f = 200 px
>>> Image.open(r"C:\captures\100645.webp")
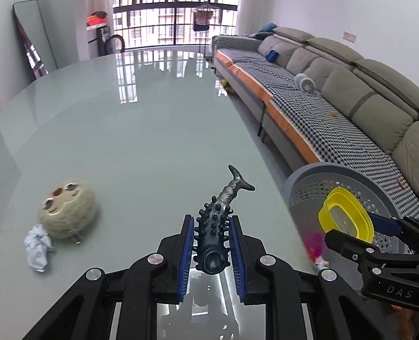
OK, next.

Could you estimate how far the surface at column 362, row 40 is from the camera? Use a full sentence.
Judging by eye, the surface at column 362, row 40 is 121.6 centimeters from the camera.
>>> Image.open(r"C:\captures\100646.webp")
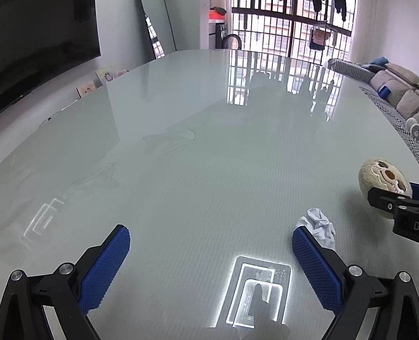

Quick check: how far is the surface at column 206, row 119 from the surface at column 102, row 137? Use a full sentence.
The actual distance between the surface at column 206, row 119 and the surface at column 102, row 137 is close to 17.5 centimeters.
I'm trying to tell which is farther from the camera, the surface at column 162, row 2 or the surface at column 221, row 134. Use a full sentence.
Of the surface at column 162, row 2 and the surface at column 221, row 134, the one with the larger depth is the surface at column 162, row 2.
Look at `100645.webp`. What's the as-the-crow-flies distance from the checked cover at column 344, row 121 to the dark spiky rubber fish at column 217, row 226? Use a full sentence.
The estimated distance from the dark spiky rubber fish at column 217, row 226 to the checked cover at column 344, row 121 is 135.6 centimeters.
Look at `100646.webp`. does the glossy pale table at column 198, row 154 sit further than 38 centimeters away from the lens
No
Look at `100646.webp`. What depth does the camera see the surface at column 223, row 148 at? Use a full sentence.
The surface at column 223, row 148 lies at roughly 26.9 centimeters from the camera.
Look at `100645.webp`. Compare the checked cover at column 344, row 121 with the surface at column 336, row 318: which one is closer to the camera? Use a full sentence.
Between the checked cover at column 344, row 121 and the surface at column 336, row 318, the one more in the foreground is the surface at column 336, row 318.
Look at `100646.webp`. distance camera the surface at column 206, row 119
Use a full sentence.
Judging by eye, the surface at column 206, row 119 is 32.8 centimeters from the camera.
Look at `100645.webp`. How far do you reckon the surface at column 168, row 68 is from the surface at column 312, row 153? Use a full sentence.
As the crow flies, the surface at column 168, row 68 to the surface at column 312, row 153 is 74.8 centimeters.
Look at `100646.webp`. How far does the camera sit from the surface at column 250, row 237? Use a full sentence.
The distance between the lens and the surface at column 250, row 237 is 17.3 centimeters.
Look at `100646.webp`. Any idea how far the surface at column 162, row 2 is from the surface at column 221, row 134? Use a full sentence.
The estimated distance from the surface at column 221, row 134 to the surface at column 162, row 2 is 221.0 centimeters.
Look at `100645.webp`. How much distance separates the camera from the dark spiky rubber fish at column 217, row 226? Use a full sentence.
The z-distance from the camera to the dark spiky rubber fish at column 217, row 226 is 11.2 centimeters.
